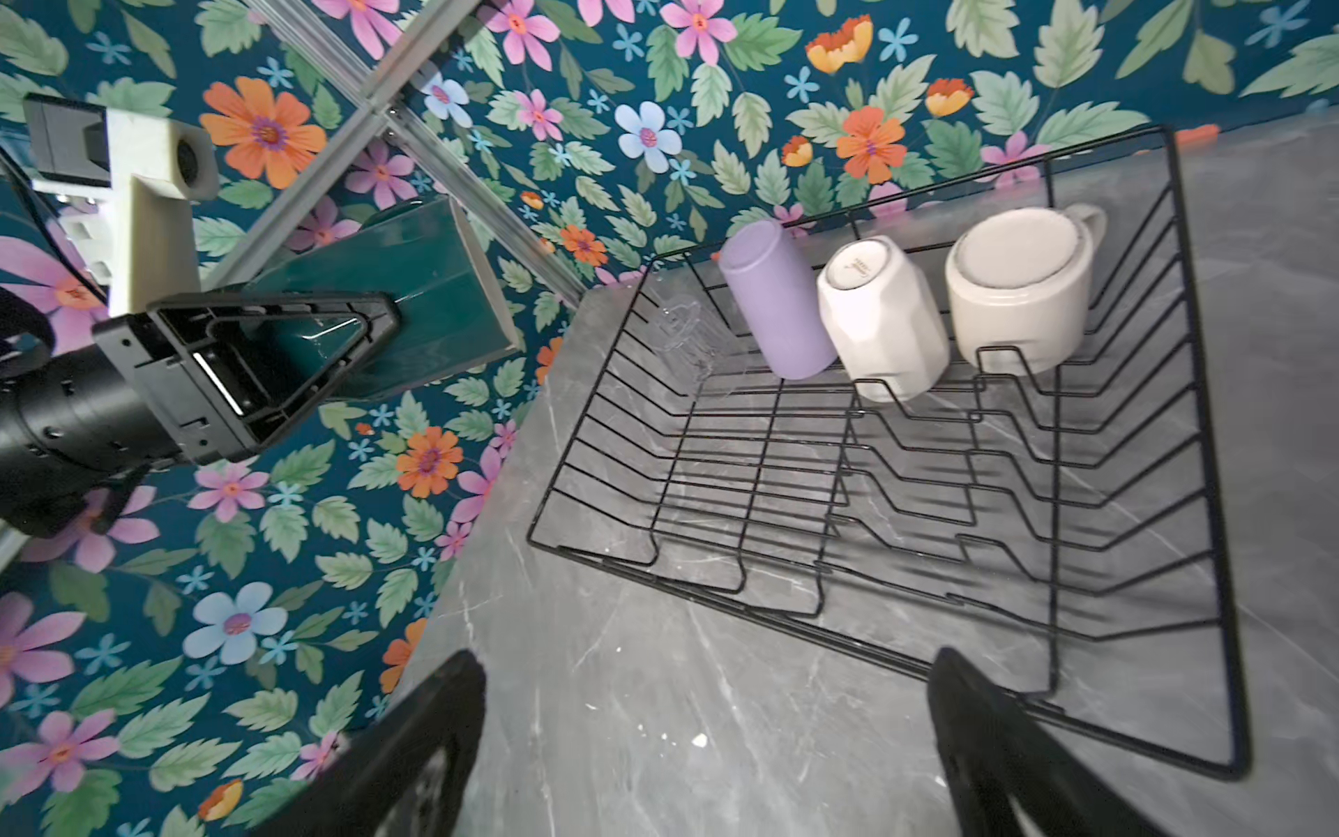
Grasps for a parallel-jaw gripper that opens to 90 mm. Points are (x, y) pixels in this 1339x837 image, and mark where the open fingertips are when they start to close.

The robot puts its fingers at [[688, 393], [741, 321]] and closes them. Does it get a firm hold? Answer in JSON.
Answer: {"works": false, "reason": "misses"}

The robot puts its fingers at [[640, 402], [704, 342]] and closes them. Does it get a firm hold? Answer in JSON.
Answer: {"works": false, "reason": "finger_hits_object"}

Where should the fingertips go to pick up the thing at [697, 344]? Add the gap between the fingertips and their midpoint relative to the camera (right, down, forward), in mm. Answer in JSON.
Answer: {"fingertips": [[657, 371], [718, 308]], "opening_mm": 90, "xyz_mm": [-3, -67, 498]}

